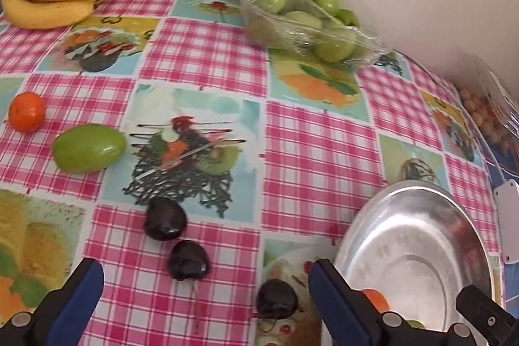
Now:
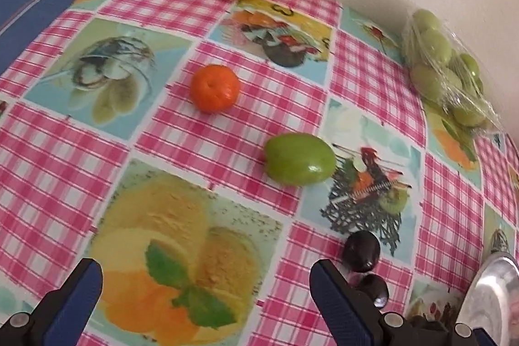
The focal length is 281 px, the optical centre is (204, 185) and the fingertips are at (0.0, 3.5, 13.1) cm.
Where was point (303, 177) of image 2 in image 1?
[85, 163]
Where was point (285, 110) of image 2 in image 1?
[92, 109]
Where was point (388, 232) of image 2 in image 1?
[213, 194]
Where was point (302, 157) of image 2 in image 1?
[75, 146]
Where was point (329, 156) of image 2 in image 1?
[110, 137]
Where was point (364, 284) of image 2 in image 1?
[174, 252]
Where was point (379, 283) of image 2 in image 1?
[190, 248]
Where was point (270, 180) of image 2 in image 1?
[74, 174]
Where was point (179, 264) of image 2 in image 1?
[10, 258]
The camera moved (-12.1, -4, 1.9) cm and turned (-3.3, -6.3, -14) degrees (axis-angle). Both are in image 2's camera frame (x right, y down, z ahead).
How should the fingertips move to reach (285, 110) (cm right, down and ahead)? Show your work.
Match in image 1: (92, 109)
Lens distortion: too large to triangulate
Depth ≈ 21.8 cm
Right of the camera ≈ 6.7 cm
Down from the camera ≈ -6.2 cm
Offset = (right, down, depth) - fingertips = (6.7, -6.2, 21.8) - (0.0, 3.5, 13.1) = (6.7, -9.7, 8.7) cm
Between the fingers? no
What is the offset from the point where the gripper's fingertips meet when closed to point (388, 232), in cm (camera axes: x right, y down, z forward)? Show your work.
Match in image 1: (213, 194)
Lens distortion: too large to triangulate
Depth ≈ 19.0 cm
Right of the camera ≈ 15.0 cm
Down from the camera ≈ 3.8 cm
Offset = (right, down, depth) - fingertips = (15.0, 3.8, 19.0) - (0.0, 3.5, 13.1) = (15.0, 0.3, 5.9) cm
Between the fingers? no
